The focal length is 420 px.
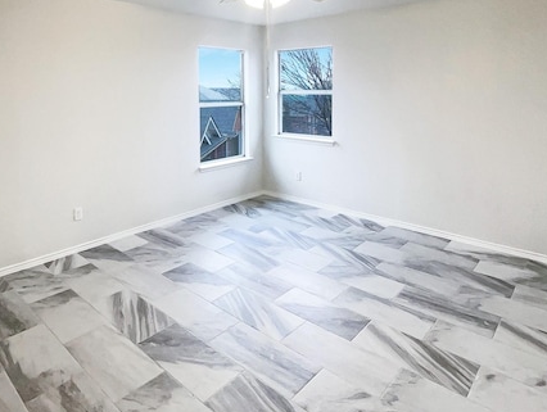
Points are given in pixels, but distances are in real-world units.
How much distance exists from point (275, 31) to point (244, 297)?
3.78 m

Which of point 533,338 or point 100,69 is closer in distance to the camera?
point 533,338

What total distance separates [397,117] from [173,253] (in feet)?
8.97

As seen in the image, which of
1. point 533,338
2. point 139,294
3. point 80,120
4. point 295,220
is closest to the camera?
point 533,338

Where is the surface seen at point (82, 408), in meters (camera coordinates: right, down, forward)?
(-0.93, 0.99, 1.97)

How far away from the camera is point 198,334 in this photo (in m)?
2.64

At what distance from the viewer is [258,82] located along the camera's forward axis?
5737 millimetres

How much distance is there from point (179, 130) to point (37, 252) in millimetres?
1983

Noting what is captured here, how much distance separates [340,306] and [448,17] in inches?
115

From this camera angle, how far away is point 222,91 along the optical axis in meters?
5.47

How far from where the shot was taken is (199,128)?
508 cm

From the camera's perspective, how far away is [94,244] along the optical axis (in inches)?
162

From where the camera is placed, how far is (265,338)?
2.62 meters

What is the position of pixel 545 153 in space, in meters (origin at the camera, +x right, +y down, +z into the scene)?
(2.30, -0.44, 3.72)

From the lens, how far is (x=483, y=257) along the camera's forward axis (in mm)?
3928

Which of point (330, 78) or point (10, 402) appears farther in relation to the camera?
point (330, 78)

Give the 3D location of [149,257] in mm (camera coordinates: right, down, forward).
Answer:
(-1160, 483, 3870)

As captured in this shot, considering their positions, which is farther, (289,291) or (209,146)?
(209,146)

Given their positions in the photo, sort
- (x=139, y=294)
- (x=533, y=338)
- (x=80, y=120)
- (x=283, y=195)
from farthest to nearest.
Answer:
1. (x=283, y=195)
2. (x=80, y=120)
3. (x=139, y=294)
4. (x=533, y=338)

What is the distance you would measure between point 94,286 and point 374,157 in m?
3.23

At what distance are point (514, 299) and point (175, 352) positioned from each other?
2449 millimetres

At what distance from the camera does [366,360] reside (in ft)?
7.91

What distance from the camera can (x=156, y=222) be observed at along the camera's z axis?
15.4 ft
